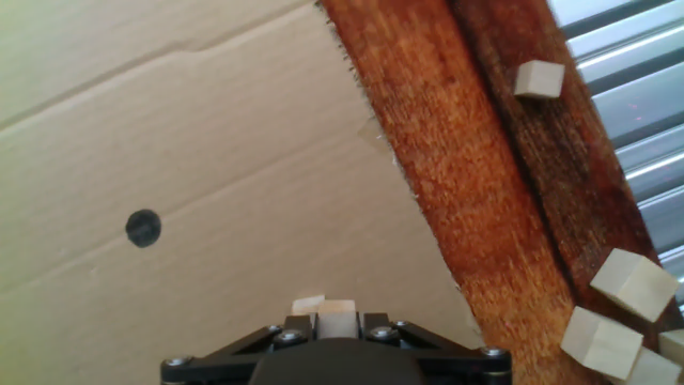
- point x=113, y=256 distance to camera: 29.3 cm.
- point x=191, y=44 distance from viewpoint: 29.1 cm.
- range to point x=595, y=121: 31.8 cm.
- point x=501, y=335 distance from viewpoint: 31.9 cm.
- point x=442, y=311 distance from lens: 31.0 cm.
- point x=104, y=127 depth (from camera): 28.9 cm.
- point x=521, y=265 depth estimate: 31.8 cm.
